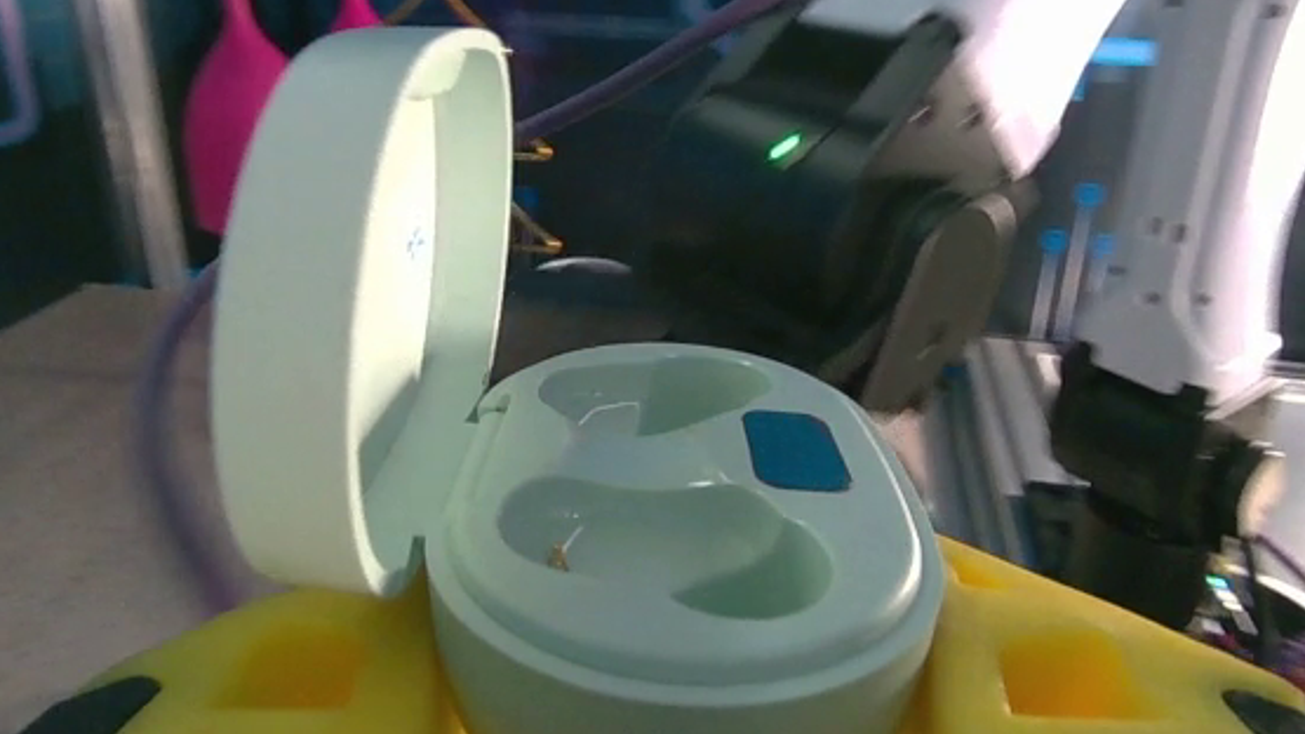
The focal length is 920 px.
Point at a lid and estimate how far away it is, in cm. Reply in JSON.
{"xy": [365, 255], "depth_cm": 4.9}
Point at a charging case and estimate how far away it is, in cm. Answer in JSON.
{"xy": [673, 546], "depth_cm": 6.7}
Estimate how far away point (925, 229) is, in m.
0.191
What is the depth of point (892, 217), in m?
0.196
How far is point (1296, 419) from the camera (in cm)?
63.5
